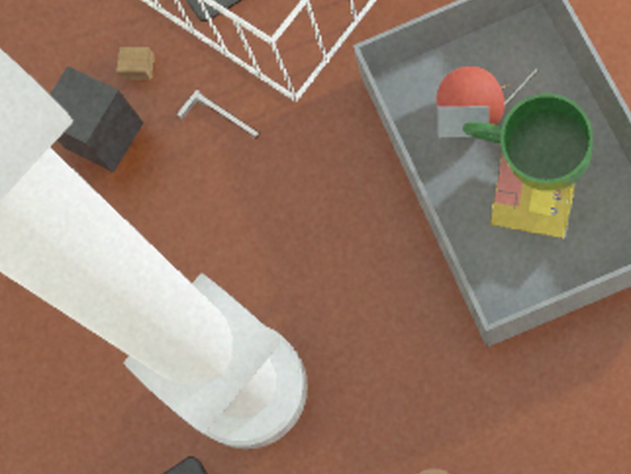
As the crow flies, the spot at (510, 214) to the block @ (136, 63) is 41.4 cm.
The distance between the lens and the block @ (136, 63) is 119.1 cm.
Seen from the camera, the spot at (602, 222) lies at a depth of 109.4 cm.
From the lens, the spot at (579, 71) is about 113.8 cm away.
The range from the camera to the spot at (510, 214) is 107.5 cm.
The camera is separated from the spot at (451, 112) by 106.5 cm.
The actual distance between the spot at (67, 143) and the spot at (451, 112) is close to 38.8 cm.
